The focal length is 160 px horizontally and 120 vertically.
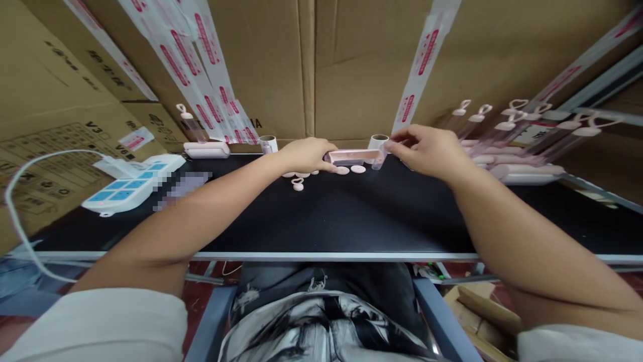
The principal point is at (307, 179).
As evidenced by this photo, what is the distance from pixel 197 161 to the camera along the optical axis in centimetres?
50.4

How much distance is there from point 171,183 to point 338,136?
0.512m

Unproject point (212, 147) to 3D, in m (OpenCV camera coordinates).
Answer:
(-0.281, -0.127, 0.468)

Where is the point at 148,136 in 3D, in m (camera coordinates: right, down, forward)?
(-0.462, -0.165, 0.463)

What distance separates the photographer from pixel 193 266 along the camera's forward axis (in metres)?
0.942

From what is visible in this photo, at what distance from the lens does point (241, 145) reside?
20.13 inches

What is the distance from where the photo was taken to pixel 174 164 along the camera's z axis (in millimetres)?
455

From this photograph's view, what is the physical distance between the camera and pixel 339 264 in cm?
45.9

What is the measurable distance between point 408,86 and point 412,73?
1.20 inches

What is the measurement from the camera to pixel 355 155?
357 millimetres

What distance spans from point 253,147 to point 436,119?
54.2 cm

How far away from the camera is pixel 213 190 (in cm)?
20.9

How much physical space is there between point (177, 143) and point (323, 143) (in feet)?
1.587

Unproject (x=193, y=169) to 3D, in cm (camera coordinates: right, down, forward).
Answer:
(-37.2, -4.7, 51.9)

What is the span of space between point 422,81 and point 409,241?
17.83 inches

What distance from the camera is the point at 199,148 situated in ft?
1.549

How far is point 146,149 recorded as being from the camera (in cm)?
46.7
